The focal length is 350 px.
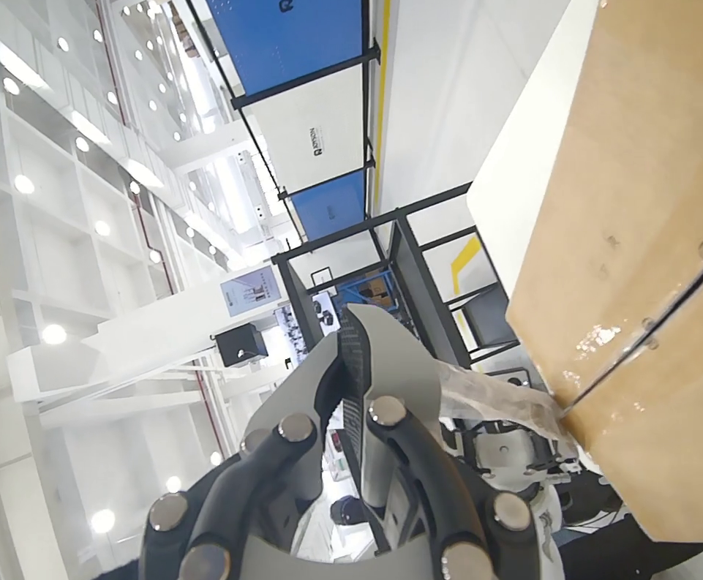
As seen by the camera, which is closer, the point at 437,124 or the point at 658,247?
the point at 658,247

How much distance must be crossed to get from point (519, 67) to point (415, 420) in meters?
1.706

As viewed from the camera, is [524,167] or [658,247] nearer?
[658,247]

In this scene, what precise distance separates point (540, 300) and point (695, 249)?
0.156m

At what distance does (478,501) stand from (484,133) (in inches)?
78.95

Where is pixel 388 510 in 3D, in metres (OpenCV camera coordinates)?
(0.009, 0.055, 0.083)

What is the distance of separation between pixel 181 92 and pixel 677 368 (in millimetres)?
7115

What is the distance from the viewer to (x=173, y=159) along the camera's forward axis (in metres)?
5.443

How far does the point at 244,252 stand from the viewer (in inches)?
242.37

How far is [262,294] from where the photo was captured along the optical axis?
3.803 m

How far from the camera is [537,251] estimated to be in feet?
0.945

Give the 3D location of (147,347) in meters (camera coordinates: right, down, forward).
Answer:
(-2.095, 0.625, 3.599)

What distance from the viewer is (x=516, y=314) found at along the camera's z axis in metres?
0.364

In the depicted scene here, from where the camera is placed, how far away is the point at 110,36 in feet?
16.291

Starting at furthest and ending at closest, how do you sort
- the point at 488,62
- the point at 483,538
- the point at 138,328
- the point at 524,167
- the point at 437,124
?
the point at 138,328
the point at 437,124
the point at 488,62
the point at 524,167
the point at 483,538

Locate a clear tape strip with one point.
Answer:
[482, 390]

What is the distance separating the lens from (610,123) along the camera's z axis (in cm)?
17.9

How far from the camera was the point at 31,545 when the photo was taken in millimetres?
2224
